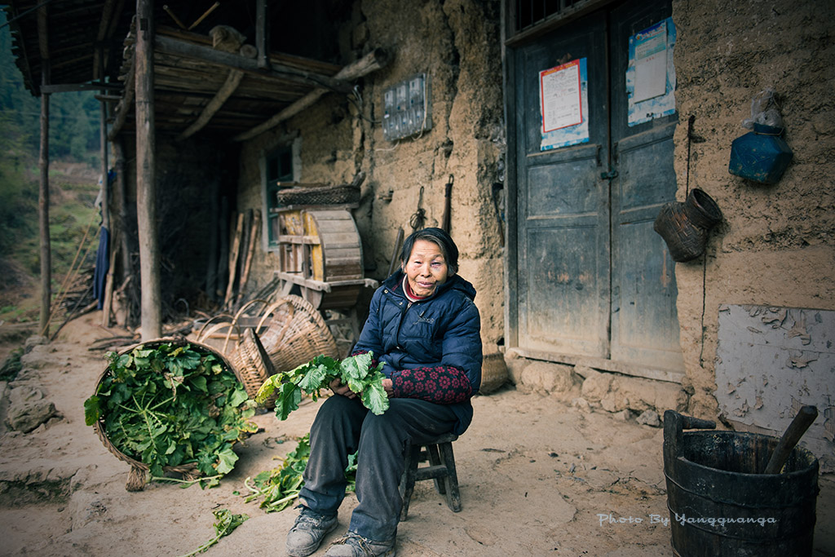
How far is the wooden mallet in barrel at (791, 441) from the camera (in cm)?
158.8
